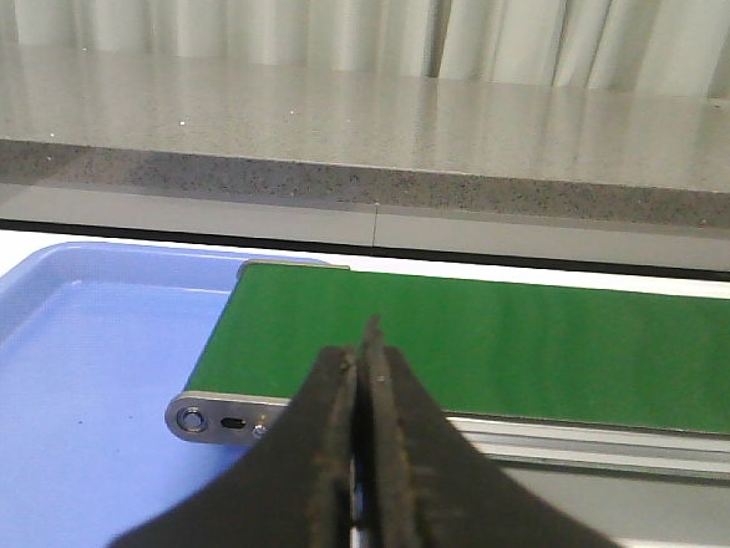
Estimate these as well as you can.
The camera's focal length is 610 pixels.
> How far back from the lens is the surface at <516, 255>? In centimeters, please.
Around 63.2cm.
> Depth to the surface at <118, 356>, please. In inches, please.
Estimated at 16.9in.
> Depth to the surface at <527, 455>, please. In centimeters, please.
Maybe 31.0cm.
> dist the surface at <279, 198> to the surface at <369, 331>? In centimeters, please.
I get 47.9cm.
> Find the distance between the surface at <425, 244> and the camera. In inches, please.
That's 24.6in.
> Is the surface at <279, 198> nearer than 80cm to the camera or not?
Yep.
